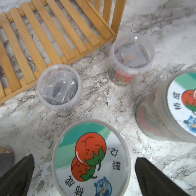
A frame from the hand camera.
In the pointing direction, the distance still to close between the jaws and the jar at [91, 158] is 0.8 cm.
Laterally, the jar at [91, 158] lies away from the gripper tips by 0.7 cm to the right.
